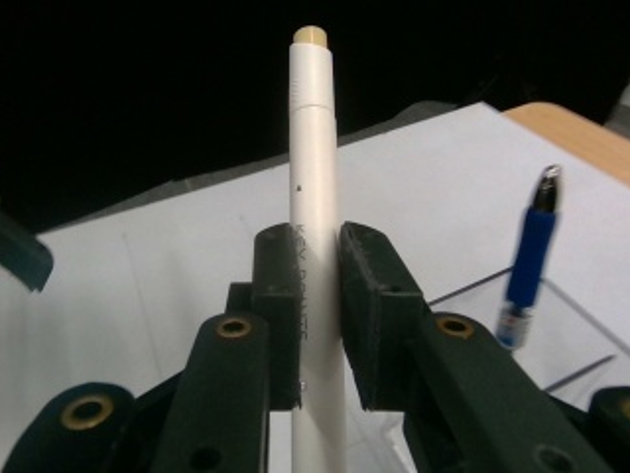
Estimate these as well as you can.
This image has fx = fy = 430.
the white pen at (315, 198) distance from viewpoint - 3.6 inches
distance from camera to pixel (378, 286) - 2.8 inches
the blue pen at (528, 259) camera distance - 6.6 inches
pixel (459, 328) range from camera - 2.8 inches
pixel (245, 138) camera range - 34.8 inches
pixel (268, 288) distance from viewpoint - 2.8 inches
